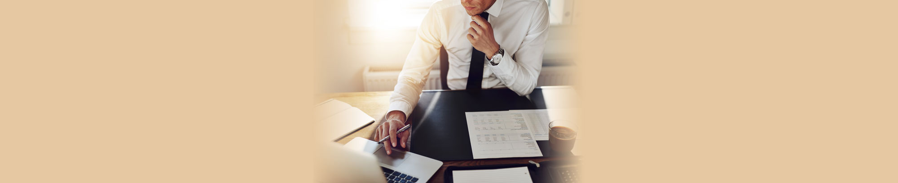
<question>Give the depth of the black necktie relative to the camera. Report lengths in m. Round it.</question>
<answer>2.2</answer>
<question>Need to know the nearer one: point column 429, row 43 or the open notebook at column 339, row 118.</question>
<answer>open notebook at column 339, row 118</answer>
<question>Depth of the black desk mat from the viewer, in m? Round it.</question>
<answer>1.8</answer>
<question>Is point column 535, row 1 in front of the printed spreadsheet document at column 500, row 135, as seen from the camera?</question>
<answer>No</answer>
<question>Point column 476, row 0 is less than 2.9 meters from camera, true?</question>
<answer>Yes</answer>
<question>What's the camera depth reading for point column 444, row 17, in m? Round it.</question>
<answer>2.2</answer>
